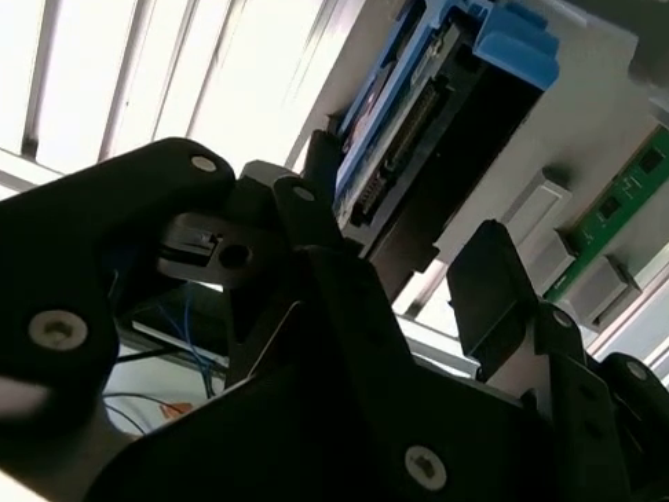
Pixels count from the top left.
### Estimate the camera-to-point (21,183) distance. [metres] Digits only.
0.318

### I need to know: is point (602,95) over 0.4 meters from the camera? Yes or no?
No.

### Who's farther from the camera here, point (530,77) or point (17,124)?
point (17,124)

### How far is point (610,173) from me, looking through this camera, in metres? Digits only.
0.272

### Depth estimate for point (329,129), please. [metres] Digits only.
0.266

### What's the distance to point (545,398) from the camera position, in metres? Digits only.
0.091

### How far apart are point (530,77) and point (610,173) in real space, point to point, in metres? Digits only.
0.201

